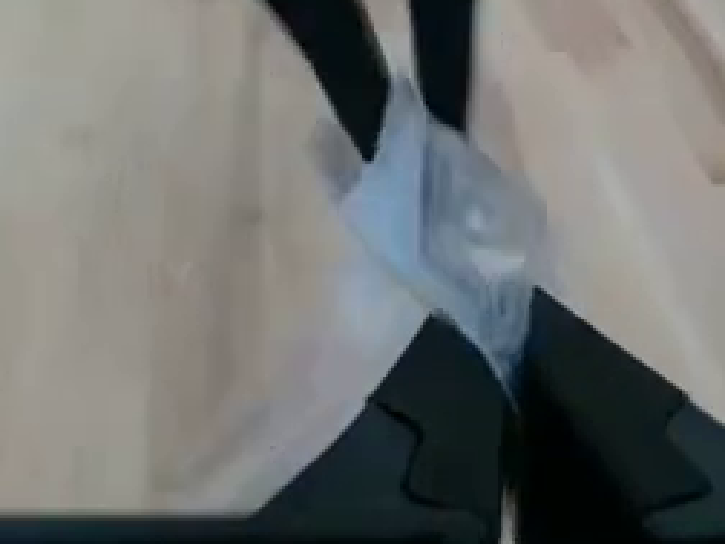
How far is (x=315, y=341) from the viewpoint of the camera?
12.51 inches

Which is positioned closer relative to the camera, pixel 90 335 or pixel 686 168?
pixel 90 335

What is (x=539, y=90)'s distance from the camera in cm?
41.8

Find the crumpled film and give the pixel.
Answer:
(453,240)

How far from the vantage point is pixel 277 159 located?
1.251 ft

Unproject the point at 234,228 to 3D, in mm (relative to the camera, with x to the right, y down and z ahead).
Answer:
(-48, -17, 355)

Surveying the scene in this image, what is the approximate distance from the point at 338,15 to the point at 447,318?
0.282 feet

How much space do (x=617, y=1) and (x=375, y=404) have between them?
0.445 m

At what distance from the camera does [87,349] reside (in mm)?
315

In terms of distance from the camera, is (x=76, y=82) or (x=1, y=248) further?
(x=76, y=82)

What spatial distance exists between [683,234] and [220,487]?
19.6 cm

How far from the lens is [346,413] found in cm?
29.9

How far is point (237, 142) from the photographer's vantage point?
1.273 ft

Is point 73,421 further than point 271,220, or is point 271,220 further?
point 271,220

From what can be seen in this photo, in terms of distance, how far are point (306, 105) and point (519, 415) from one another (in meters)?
0.335

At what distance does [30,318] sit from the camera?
0.324 metres

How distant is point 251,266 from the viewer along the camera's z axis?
0.341m

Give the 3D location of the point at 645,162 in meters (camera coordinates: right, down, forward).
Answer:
(0.119, -0.046, 0.383)
